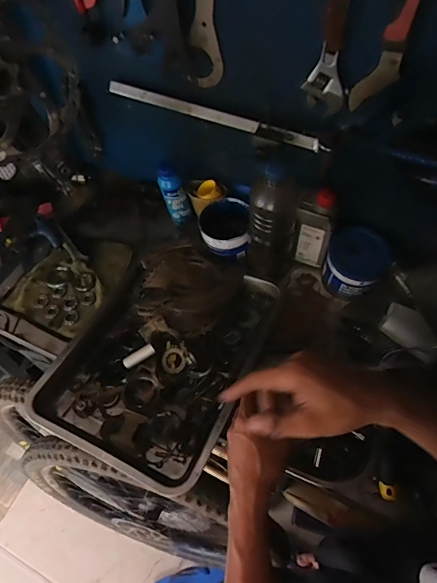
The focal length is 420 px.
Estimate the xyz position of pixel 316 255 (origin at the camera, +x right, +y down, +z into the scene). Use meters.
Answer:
(0.180, -0.067, 0.762)

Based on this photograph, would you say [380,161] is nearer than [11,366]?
Yes

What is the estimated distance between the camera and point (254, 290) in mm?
767

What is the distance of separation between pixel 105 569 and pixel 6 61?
141.4 centimetres

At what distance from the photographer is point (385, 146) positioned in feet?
1.872

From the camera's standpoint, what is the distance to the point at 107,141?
873 millimetres

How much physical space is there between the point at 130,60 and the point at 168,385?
536 mm

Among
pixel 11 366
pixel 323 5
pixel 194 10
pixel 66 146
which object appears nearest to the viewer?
pixel 323 5

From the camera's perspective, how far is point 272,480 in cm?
47.9

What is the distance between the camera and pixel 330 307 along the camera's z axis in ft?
2.527

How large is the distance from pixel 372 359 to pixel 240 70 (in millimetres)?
492

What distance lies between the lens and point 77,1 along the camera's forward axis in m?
0.608

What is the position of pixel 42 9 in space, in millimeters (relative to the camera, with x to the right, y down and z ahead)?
(-280, -448, 663)

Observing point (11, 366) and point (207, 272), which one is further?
point (11, 366)

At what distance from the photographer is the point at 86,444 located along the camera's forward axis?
59.0 cm

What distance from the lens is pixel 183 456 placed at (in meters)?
0.612

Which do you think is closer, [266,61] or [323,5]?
[323,5]

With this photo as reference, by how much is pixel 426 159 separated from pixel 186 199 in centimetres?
43.8

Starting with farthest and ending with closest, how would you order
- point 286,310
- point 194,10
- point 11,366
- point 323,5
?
point 11,366, point 286,310, point 194,10, point 323,5

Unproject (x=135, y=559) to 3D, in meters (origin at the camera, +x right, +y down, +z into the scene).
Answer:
(-0.258, 0.835, 1.299)

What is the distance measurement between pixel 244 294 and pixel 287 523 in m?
0.912

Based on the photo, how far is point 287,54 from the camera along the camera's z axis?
1.801 feet

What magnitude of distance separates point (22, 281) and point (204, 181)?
41.4 cm
